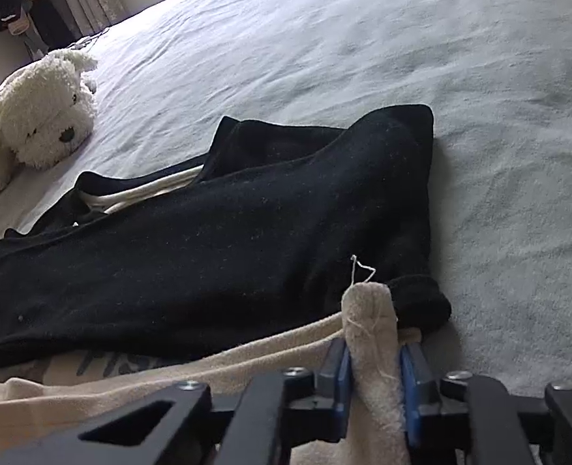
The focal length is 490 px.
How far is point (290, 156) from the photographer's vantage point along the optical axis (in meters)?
0.296

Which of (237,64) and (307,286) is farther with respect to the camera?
(237,64)

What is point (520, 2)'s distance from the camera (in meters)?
0.368

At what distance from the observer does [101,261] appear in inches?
11.49

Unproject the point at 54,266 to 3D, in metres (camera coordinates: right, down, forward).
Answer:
(-0.166, 0.023, 0.318)

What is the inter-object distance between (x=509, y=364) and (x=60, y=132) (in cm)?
54.2

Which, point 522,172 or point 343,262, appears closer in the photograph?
point 343,262

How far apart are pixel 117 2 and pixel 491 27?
2471 millimetres

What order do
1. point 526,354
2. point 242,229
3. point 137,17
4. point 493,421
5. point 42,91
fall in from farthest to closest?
point 137,17, point 42,91, point 242,229, point 526,354, point 493,421

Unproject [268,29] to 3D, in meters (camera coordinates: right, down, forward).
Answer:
(-0.029, -0.253, 0.574)

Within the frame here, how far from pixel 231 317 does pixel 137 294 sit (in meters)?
0.063

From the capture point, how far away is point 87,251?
0.310 metres

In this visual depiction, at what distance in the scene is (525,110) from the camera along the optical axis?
248mm

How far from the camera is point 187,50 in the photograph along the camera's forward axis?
2.172 feet

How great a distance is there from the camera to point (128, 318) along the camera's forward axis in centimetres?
22.5

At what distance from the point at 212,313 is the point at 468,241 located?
114 millimetres

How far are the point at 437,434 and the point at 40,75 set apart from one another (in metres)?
0.570

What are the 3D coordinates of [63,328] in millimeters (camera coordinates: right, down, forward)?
(-124, 51, 245)

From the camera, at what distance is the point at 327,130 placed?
0.977 ft

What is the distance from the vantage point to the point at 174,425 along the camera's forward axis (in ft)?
0.245

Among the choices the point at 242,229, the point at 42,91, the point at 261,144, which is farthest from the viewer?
the point at 42,91

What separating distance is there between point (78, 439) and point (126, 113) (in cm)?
52.9

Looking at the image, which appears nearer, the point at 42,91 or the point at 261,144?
the point at 261,144
